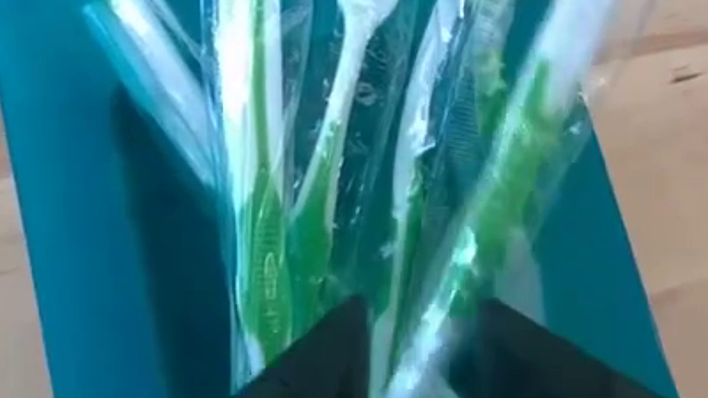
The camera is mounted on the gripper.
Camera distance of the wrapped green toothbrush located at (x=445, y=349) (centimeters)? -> 10.7 cm
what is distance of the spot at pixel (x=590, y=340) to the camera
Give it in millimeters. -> 133 mm
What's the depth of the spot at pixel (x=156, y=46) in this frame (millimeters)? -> 118 mm
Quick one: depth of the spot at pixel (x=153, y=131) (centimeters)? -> 11.6 cm
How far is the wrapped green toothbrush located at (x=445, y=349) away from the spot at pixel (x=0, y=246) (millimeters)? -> 137 mm
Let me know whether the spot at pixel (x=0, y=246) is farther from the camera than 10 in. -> no
